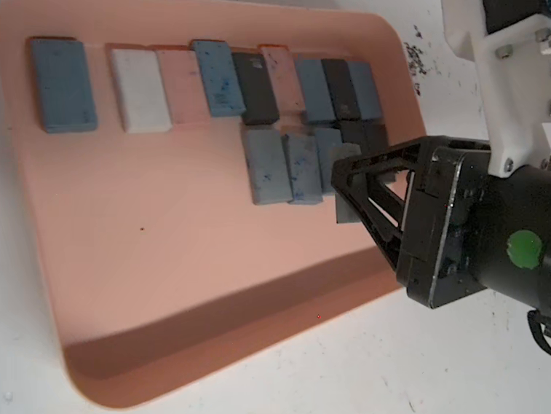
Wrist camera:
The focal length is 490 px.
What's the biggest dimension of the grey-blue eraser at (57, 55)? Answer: 4.7 cm.
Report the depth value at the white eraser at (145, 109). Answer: 27.5 cm.
